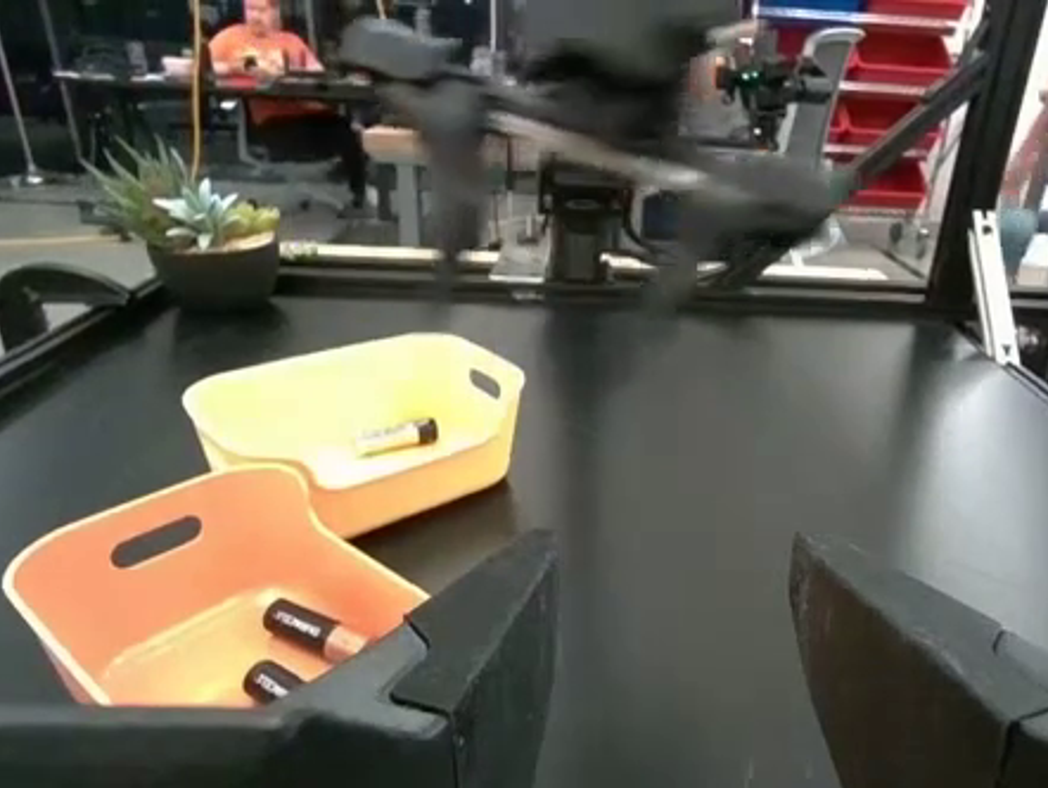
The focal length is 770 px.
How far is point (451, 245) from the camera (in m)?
0.30
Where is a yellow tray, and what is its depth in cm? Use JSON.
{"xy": [354, 404], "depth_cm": 44.7}
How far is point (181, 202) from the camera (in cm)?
58.7
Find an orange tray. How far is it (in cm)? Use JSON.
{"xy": [152, 596], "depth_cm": 29.5}
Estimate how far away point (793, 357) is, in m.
0.61
